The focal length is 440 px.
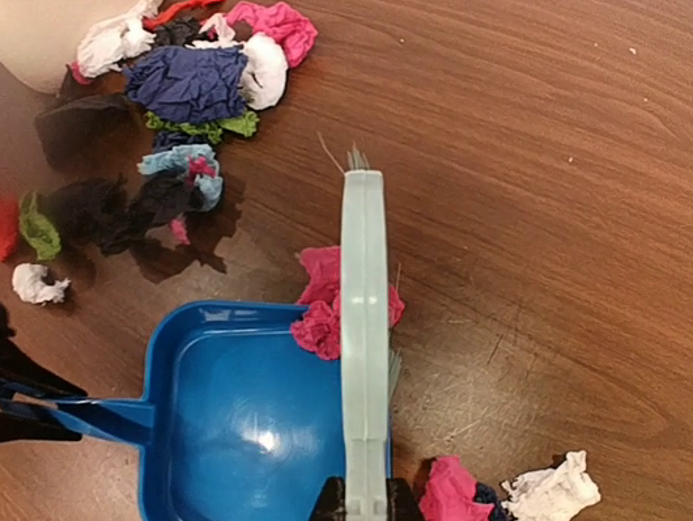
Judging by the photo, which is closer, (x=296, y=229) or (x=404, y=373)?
(x=404, y=373)

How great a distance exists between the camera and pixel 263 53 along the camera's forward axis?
0.914ft

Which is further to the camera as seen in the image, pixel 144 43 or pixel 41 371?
pixel 144 43

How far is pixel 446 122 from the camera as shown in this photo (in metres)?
0.260

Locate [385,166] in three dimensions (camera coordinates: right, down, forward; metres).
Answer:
(0.022, -0.054, 0.253)

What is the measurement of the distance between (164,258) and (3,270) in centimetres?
16.2

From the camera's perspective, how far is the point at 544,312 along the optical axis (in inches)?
8.10

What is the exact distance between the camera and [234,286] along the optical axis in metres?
0.238

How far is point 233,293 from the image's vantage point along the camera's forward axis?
0.776 ft

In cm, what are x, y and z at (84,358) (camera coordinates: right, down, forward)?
(-16.1, 5.9, 23.6)

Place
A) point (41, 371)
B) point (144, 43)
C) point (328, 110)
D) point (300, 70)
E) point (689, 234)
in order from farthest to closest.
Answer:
point (144, 43) → point (300, 70) → point (328, 110) → point (689, 234) → point (41, 371)

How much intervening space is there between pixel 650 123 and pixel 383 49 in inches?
7.67

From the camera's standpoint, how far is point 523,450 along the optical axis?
0.596 feet

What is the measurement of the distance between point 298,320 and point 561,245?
14.2 cm

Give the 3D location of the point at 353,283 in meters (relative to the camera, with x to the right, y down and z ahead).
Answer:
(0.001, 0.005, 0.091)

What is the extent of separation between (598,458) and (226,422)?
17.6 cm

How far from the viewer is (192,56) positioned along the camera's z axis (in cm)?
28.1

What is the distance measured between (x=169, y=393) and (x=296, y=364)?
0.204 feet

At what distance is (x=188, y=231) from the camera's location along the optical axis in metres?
0.258

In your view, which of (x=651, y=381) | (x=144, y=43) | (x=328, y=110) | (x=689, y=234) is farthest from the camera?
(x=144, y=43)

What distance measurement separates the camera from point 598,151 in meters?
0.236

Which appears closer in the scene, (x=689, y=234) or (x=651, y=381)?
(x=651, y=381)

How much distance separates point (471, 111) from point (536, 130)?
43 mm
